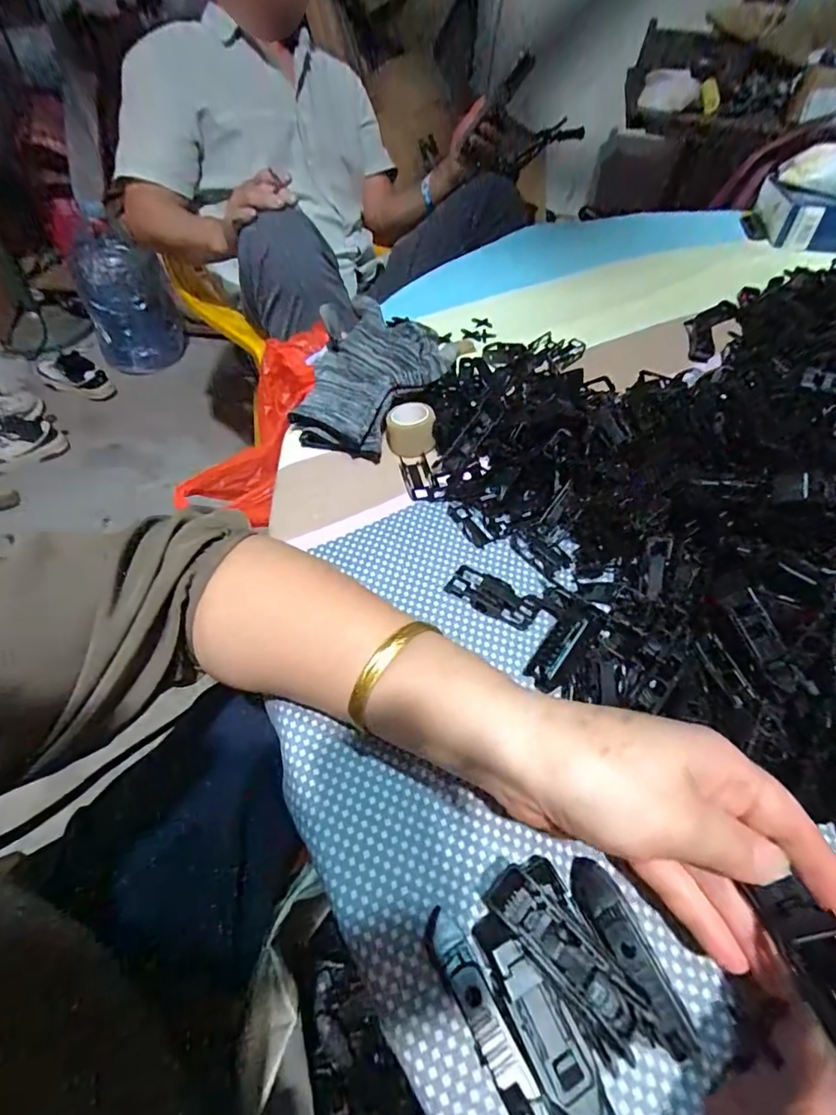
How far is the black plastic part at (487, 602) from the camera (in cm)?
31.3
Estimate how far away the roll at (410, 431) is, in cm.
39.1
